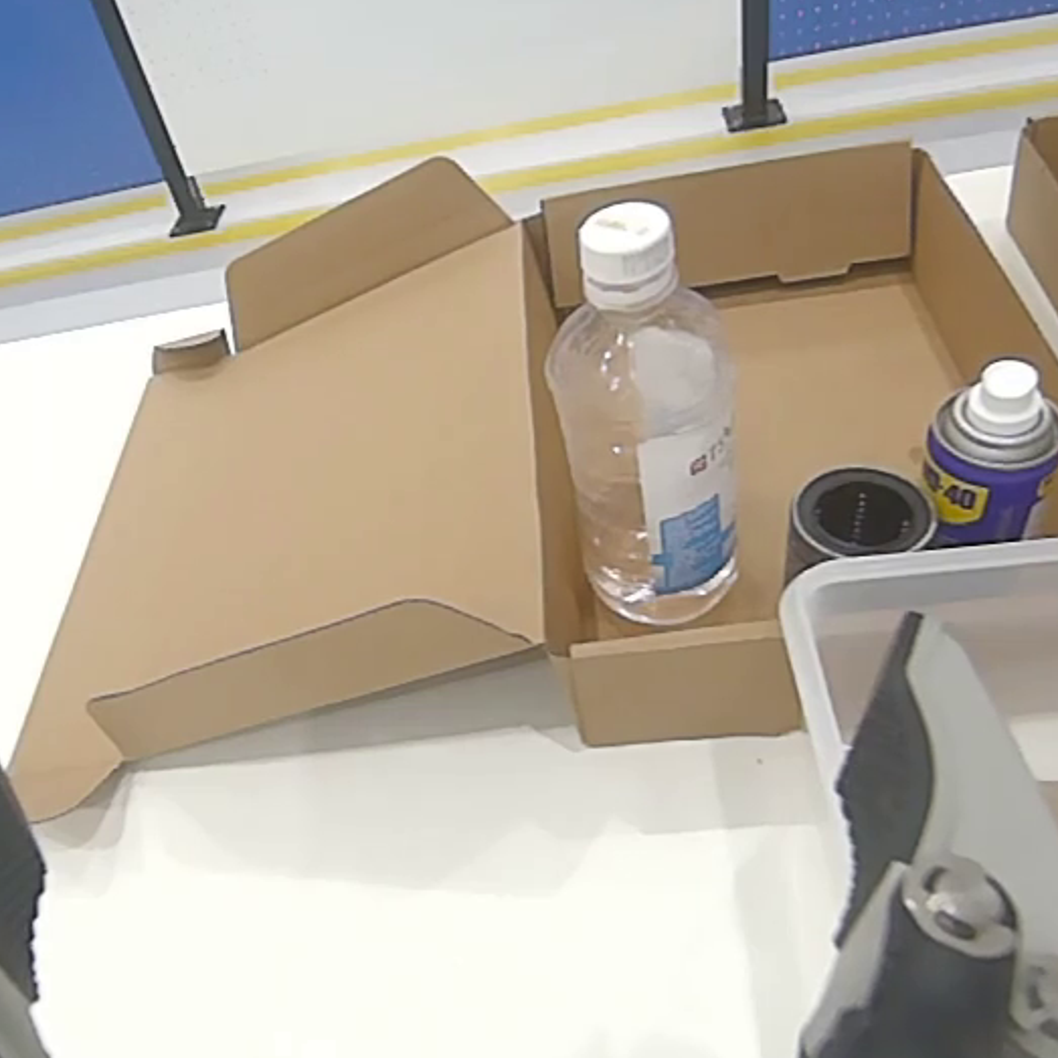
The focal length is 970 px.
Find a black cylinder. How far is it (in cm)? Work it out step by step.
Position in the image: (858, 520)
Edge pixels: (787, 531), (928, 496)
Size in the image = √((928 − 787)² + (531 − 496)²) = 145 px
Real size ≈ 5.4 cm
Depth = focal length × real size ÷ size in the image = 970 × 5.4 ÷ 145 = 36.1 cm
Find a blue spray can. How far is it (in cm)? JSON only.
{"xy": [990, 454], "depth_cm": 33.1}
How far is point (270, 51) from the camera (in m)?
2.394
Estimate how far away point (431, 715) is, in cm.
42.9
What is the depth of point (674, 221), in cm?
54.8
